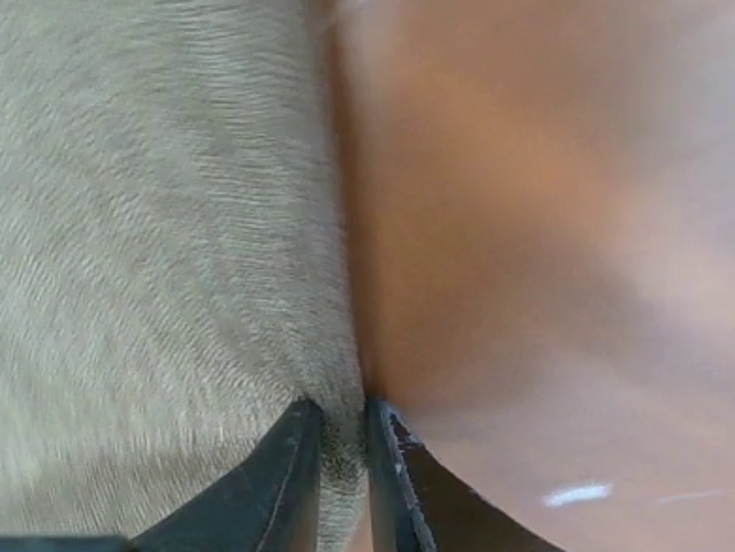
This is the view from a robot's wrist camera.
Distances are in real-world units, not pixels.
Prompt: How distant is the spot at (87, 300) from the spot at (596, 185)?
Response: That's roughly 87 mm.

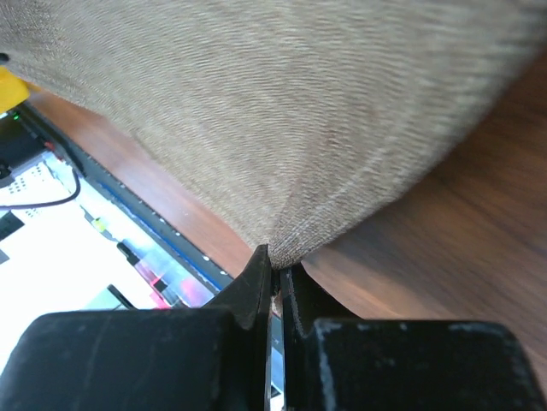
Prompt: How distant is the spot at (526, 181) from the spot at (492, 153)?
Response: That's roughly 9 mm.

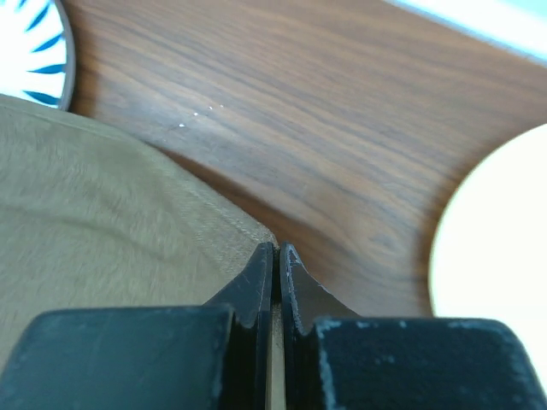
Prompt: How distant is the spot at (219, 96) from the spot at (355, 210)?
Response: That's roughly 133 mm.

